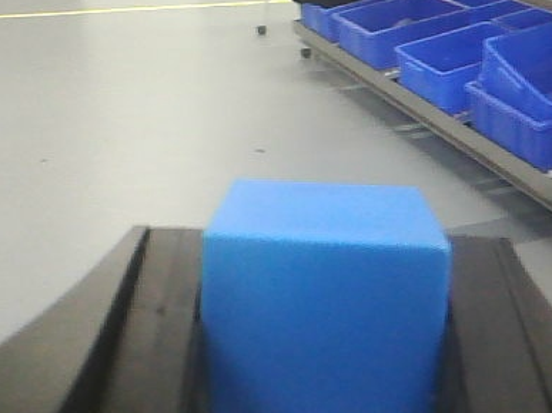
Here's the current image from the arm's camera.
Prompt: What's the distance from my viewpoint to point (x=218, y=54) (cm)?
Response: 347.0

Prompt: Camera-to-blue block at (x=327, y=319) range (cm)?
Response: 9.7

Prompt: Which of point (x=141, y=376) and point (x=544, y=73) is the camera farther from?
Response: point (x=544, y=73)

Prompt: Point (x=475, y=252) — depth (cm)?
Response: 10.7

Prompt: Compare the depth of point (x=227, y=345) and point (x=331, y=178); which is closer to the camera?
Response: point (x=227, y=345)

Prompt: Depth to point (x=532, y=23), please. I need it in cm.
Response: 235.6

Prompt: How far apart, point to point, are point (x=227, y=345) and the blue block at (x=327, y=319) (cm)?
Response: 1.4

